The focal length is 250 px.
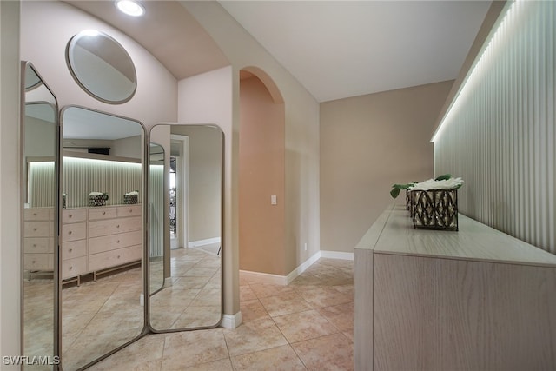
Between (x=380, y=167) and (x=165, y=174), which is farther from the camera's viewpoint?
(x=380, y=167)

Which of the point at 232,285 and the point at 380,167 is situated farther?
the point at 380,167

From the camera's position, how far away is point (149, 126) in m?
2.12

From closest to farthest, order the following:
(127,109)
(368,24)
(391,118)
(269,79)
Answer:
1. (127,109)
2. (368,24)
3. (269,79)
4. (391,118)

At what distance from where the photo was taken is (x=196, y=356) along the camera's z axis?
5.79ft

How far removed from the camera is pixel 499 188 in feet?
3.71

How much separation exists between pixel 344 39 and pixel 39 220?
2.87m

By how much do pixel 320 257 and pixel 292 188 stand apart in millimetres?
1627

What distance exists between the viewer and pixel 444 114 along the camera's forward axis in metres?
2.04

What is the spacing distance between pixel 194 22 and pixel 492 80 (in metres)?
1.93

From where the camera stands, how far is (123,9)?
173 cm

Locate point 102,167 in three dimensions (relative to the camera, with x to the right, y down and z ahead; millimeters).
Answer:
(-1253, -131, 1775)

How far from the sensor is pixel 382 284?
0.71m

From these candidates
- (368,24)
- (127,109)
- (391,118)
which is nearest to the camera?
(127,109)

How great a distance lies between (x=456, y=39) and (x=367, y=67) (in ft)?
3.04

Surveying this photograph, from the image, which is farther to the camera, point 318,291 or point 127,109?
point 318,291

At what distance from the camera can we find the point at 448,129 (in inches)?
86.5

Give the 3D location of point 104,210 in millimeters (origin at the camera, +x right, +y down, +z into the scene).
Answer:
(-1255, 182, 1796)

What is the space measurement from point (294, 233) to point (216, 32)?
2510 mm

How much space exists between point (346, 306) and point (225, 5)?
9.92ft

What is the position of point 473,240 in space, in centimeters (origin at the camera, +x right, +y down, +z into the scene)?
(69, 19, 87)

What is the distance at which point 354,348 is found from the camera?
2.43ft

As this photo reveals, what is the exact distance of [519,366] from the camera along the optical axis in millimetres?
592
